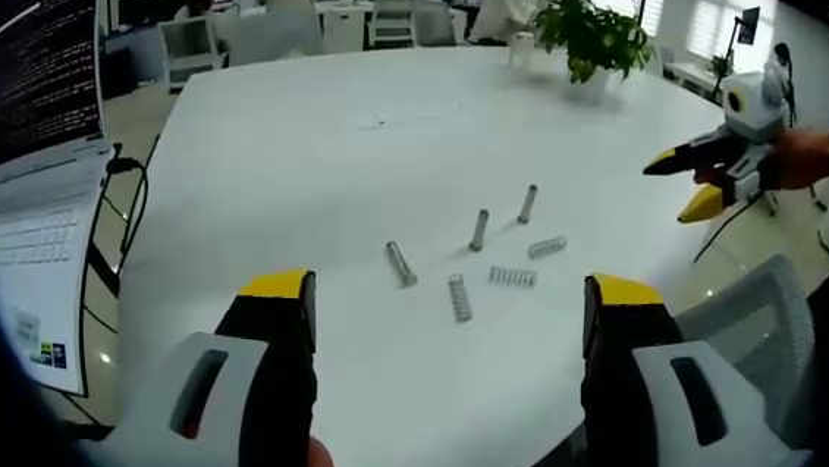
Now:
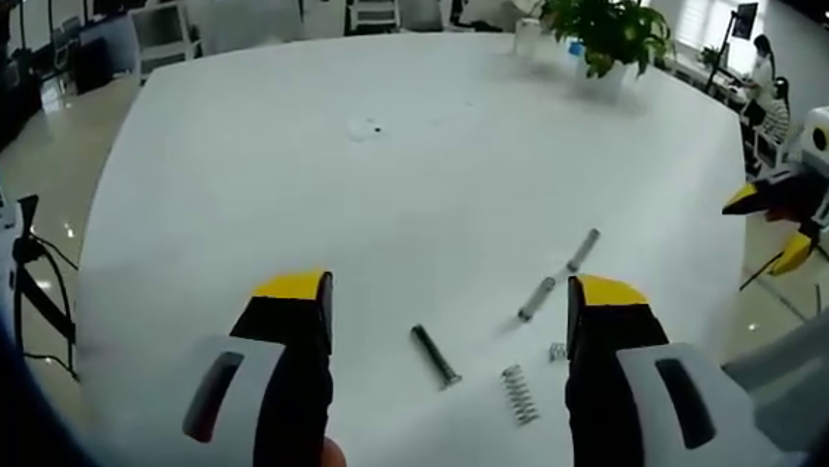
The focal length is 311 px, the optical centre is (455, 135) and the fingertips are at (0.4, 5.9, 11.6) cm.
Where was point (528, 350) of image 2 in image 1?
[473, 270]
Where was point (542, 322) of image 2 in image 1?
[487, 253]
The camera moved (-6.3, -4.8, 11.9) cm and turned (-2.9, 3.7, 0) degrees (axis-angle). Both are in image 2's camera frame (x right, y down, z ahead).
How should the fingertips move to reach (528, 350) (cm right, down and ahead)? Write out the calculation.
Same point in image 1: (473, 270)
Lens distortion: too large to triangulate
Depth ≈ 21.6 cm
Right of the camera ≈ 6.3 cm
Down from the camera ≈ 18.4 cm
Offset = (right, down, depth) − fingertips = (6.3, 18.4, 21.6) − (0.4, 5.9, 11.6) = (5.9, 12.5, 10.0) cm
Would closing now pinch that exact spot? no
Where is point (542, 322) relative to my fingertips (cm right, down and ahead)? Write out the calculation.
Same point in image 1: (487, 253)
Lens distortion: too large to triangulate
Depth ≈ 24.1 cm
Right of the camera ≈ 7.9 cm
Down from the camera ≈ 17.1 cm
Offset = (right, down, depth) − fingertips = (7.9, 17.1, 24.1) − (0.4, 5.9, 11.6) = (7.5, 11.2, 12.5) cm
Would closing now pinch that exact spot? no
